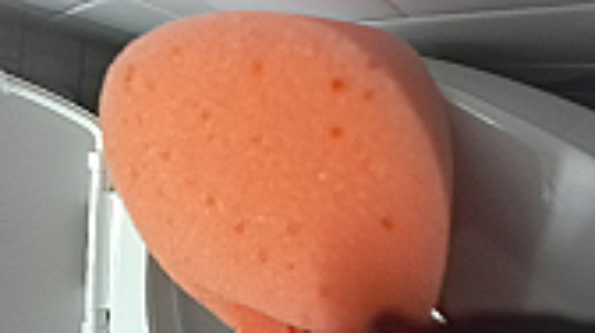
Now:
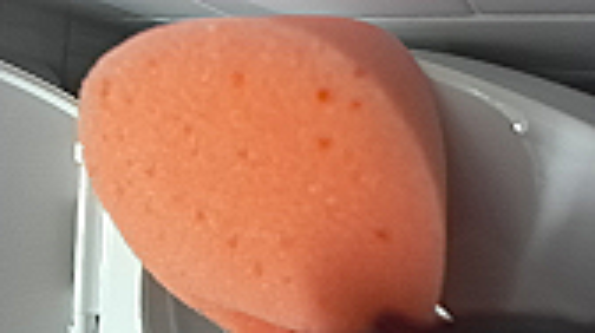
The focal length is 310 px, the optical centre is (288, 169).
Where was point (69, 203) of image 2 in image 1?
[80, 207]
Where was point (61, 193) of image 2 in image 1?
[75, 197]
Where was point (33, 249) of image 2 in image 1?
[49, 249]
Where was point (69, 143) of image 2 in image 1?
[83, 153]
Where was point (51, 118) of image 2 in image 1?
[67, 130]
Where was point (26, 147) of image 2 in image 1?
[45, 155]
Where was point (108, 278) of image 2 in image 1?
[115, 275]
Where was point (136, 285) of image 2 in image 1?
[140, 280]
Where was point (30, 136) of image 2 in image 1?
[48, 146]
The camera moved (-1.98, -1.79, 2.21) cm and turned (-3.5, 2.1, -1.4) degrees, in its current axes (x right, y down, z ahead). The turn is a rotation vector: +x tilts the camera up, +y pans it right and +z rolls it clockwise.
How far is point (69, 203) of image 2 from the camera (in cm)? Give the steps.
Same point in image 1: (80, 207)
Lens distortion: small
With the camera's turn undone = (80, 207) rotated by (3.5, -2.1, 1.4) degrees = (64, 183)
Parallax in y = 183 - 203 = -20 px
Pixels from centre = 183 - 169 = 14 px
Depth = (focal length × move down - pixels from centre × move ahead) / parallax = (310 × (-1.79) - 14 × 2.21) / (-20) = (-554.9 - 30.94) / (-20) = -585.84 / (-20) = 29.3 cm
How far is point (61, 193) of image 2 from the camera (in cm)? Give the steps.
Same point in image 1: (75, 197)
Lens distortion: small
With the camera's turn undone = (75, 197) rotated by (3.5, -2.1, 1.4) degrees = (58, 173)
Parallax in y = 173 - 193 = -20 px
Pixels from centre = 173 - 169 = 4 px
Depth = (focal length × move down - pixels from centre × move ahead) / parallax = (310 × (-1.79) - 4 × 2.21) / (-20) = (-554.9 - 8.84) / (-20) = -563.74 / (-20) = 28.2 cm
